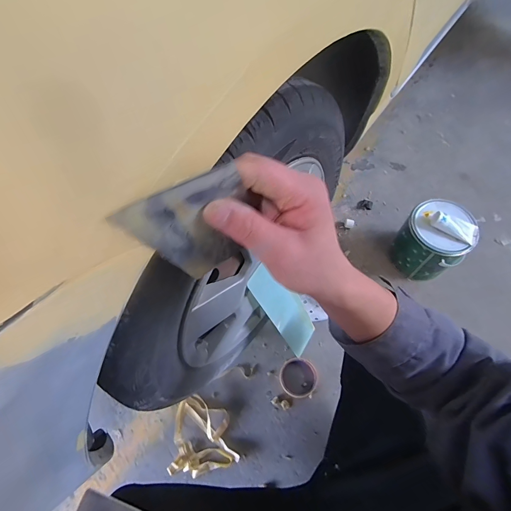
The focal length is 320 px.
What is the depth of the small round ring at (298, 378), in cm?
76.9
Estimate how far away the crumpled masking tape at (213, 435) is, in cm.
72.1
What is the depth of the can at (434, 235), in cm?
84.4
